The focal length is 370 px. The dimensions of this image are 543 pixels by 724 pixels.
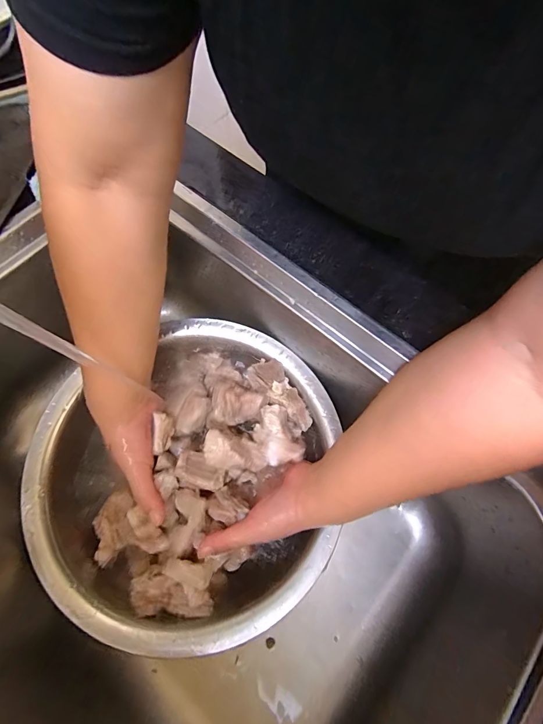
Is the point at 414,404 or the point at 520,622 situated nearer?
the point at 414,404

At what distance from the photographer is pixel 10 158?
38.0 cm

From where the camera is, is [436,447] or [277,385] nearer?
[436,447]

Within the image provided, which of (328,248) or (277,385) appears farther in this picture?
(277,385)

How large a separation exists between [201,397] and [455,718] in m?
0.353

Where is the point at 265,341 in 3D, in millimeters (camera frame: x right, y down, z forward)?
(-7, -22, 400)

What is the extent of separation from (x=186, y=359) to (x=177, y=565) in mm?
208

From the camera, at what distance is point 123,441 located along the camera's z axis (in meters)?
0.350

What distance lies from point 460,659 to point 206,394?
338 mm

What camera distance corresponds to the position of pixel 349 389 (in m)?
0.375

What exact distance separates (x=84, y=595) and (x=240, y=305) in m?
0.579

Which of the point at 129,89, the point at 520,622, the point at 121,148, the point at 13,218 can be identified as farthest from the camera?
the point at 13,218

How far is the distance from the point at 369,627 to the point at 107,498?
306 millimetres

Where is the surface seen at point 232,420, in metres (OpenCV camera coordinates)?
(-0.040, 0.060, 0.381)

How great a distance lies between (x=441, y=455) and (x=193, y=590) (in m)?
0.241

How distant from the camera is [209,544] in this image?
32.4 centimetres

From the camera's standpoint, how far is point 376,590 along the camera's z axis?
401 millimetres

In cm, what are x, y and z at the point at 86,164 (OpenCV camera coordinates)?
(-12.3, -13.1, 24.7)

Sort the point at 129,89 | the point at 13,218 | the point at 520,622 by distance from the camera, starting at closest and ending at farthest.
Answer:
the point at 129,89 → the point at 520,622 → the point at 13,218

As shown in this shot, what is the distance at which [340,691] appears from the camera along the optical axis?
36.1cm

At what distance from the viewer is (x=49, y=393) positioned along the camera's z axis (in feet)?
1.526

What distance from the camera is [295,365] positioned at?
0.390 meters

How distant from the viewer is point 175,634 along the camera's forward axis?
31.8 centimetres
